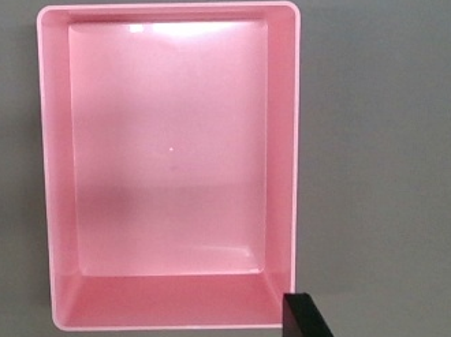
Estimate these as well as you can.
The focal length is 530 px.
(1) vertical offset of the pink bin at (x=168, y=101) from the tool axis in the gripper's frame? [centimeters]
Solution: 2.0 centimetres up
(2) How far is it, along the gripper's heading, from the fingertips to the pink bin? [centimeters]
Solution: 43.4 centimetres
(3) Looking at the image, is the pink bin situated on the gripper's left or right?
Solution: right
